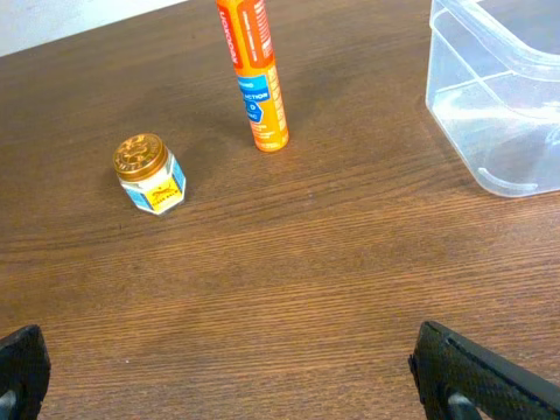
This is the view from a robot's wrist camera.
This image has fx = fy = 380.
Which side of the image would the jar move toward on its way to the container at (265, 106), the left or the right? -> Right
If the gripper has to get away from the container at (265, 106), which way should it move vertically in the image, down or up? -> Down
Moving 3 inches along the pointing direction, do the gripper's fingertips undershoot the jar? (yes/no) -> Yes
